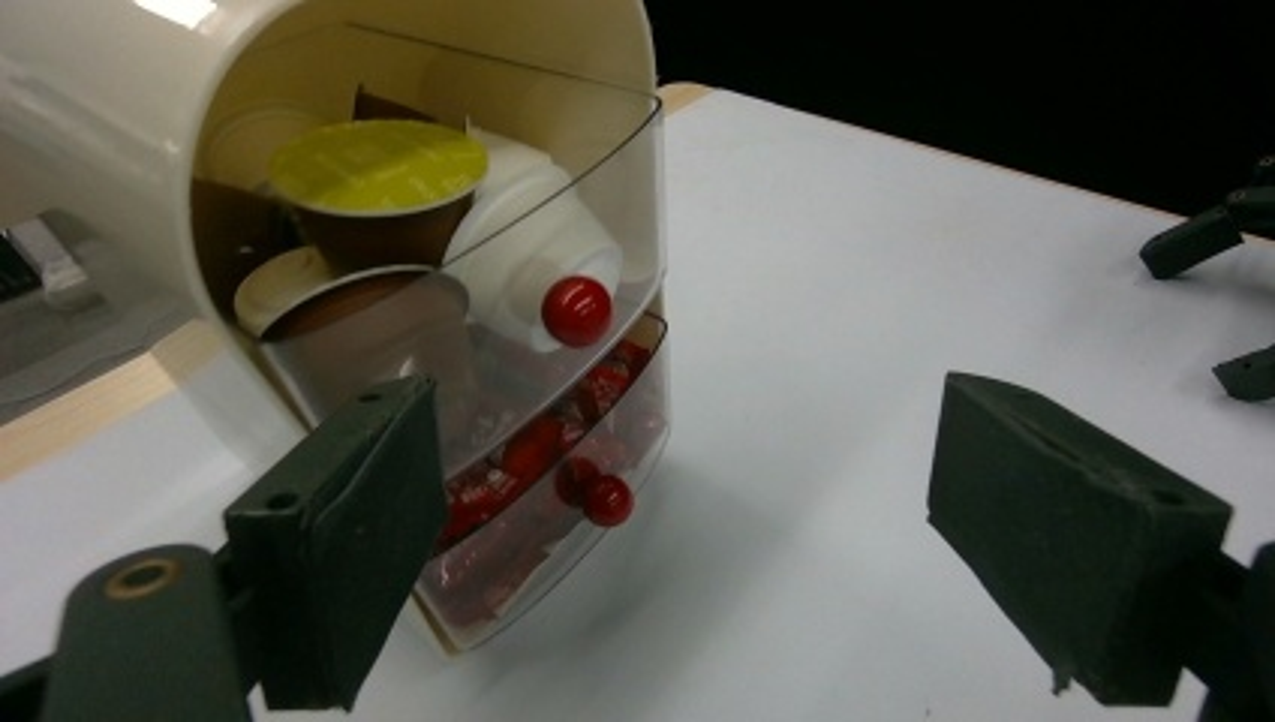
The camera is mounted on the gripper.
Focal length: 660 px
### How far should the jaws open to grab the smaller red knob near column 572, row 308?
About 17 millimetres.

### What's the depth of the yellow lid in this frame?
About 165 millimetres.

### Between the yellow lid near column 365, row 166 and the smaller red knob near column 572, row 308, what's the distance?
About 64 millimetres.

